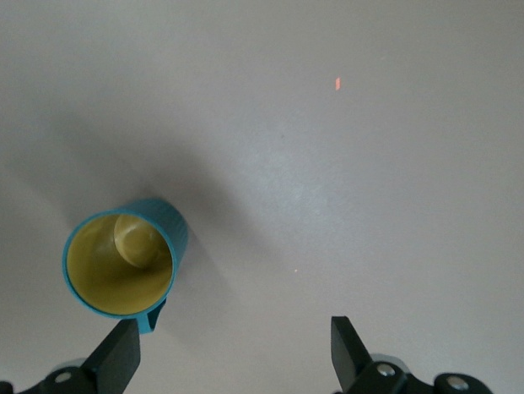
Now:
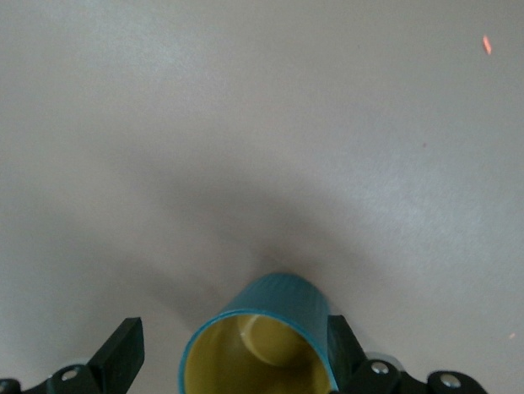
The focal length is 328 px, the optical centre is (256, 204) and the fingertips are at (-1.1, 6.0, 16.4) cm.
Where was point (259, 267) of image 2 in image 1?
[142, 192]
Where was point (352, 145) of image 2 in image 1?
[235, 121]
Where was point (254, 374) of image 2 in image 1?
[118, 269]
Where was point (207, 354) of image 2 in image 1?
[85, 243]
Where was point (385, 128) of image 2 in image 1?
[260, 116]
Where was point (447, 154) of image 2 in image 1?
[294, 147]
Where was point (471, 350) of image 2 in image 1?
[272, 276]
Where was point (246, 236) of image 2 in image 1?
[138, 165]
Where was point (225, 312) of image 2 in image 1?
[111, 210]
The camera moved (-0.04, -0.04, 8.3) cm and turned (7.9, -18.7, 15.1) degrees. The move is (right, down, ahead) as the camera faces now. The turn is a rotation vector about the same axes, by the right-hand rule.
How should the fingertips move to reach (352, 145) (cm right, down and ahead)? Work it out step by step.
Match in image 1: (235, 121)
Lens distortion: small
With the camera's turn undone = (235, 121) rotated by (-7.9, 18.7, -15.1) degrees = (327, 160)
Shift in x = 327 − 352 = -25 px
Pixels from centre = 327 − 256 = 71 px
Depth = (focal length × move right − pixels from centre × move ahead) / shift = (328 × (-0.04) − 71 × 8.3) / (-25) = (-13.12 − 589.3) / (-25) = -602.42 / (-25) = 24.1 cm
Right of the camera = (x − centre x) × depth / focal length = (352 − 256) × 24.1 / 328 = 7.1 cm
Down from the camera = (y − centre y) × depth / focal length = (145 − 204) × 24.1 / 328 = -4.3 cm
From the fingertips = (right, down, depth) − fingertips = (7.1, -4.3, 24.1) − (-1.1, 6.0, 16.4) = (8.2, -10.3, 7.7) cm
Is that point where the fingertips would close? no
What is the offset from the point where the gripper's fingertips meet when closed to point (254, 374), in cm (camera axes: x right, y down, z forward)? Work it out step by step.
Match in image 1: (118, 269)
Lens distortion: small
With the camera's turn undone = (118, 269) rotated by (-7.9, 18.7, -15.1) degrees = (255, 331)
Shift in y = 331 − 374 = -43 px
Pixels from centre = 331 − 204 = 127 px
Depth = (focal length × move down − pixels from centre × move ahead) / shift = (328 × (-0.04) − 127 × 8.3) / (-43) = (-13.12 − 1054.1) / (-43) = -1067.22 / (-43) = 24.8 cm
Right of the camera ≈ -0.2 cm
Down from the camera ≈ 13.1 cm
From the fingertips = (right, down, depth) − fingertips = (-0.2, 13.1, 24.8) − (-1.1, 6.0, 16.4) = (0.9, 7.1, 8.4) cm
Is that point where the fingertips would close? no
